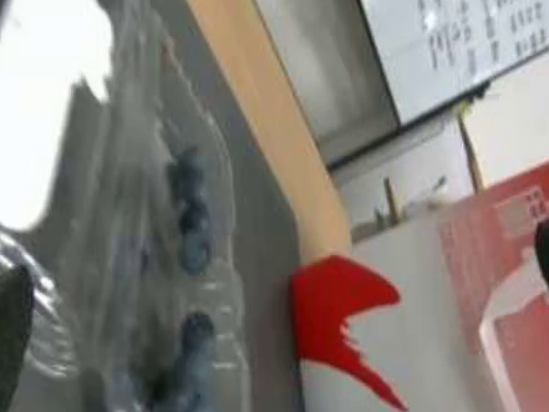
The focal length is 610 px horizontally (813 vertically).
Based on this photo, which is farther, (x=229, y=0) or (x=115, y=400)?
(x=229, y=0)

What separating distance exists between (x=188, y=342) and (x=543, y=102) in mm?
3295

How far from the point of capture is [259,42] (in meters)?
0.765

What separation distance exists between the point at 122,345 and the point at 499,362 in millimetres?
261

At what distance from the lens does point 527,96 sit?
126.98 inches

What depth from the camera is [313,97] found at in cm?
359.5

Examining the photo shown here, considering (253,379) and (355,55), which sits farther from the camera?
(355,55)

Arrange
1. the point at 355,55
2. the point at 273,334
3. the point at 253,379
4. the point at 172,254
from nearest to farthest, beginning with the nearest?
the point at 172,254
the point at 253,379
the point at 273,334
the point at 355,55

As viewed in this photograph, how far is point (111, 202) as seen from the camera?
0.966 ft

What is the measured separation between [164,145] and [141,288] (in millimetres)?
102

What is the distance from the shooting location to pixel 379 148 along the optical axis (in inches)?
138.10

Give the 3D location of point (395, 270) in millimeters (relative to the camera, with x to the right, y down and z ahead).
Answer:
(101, 41, 523)

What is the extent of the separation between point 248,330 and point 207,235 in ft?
0.314

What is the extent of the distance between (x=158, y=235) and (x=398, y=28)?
9.268ft

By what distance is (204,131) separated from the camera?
41.3 cm

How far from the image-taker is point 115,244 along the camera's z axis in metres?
0.289

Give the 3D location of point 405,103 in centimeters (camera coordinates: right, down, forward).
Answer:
(69.1, -41.0, 330.1)

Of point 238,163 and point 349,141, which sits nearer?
point 238,163

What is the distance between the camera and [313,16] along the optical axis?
10.754ft

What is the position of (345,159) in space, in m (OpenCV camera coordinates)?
(0.410, -0.204, 3.608)

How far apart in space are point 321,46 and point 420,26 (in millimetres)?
590

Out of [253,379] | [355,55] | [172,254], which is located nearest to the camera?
[172,254]

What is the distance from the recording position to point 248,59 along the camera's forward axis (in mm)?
689
